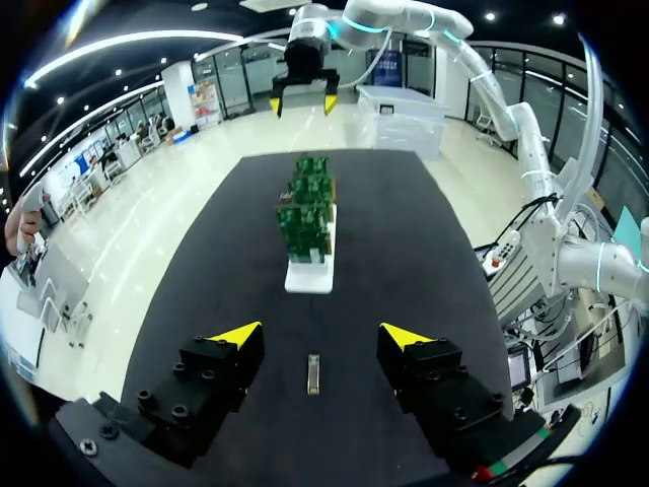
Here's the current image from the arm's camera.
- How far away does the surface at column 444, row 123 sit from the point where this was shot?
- 1.853 m or so.
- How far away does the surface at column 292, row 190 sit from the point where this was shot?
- 0.326 m or so.
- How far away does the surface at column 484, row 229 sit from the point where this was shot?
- 1.501 m or so.
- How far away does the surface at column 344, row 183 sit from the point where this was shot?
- 0.571 m or so.
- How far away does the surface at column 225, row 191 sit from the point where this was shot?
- 0.595 m or so.
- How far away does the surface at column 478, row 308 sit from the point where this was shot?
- 0.293 m or so.
